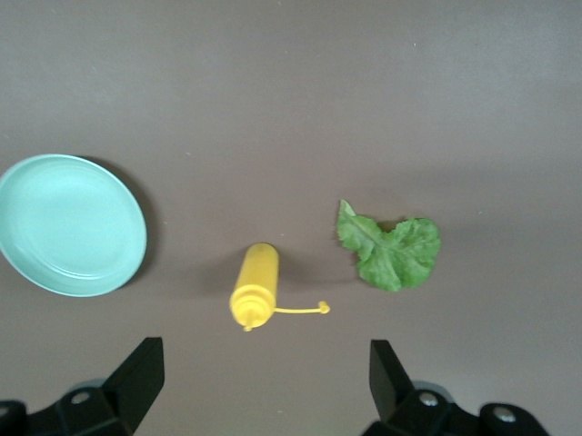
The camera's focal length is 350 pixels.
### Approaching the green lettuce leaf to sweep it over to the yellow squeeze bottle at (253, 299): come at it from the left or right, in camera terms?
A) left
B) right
B) right

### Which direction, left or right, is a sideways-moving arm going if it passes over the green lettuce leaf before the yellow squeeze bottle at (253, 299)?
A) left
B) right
A) left

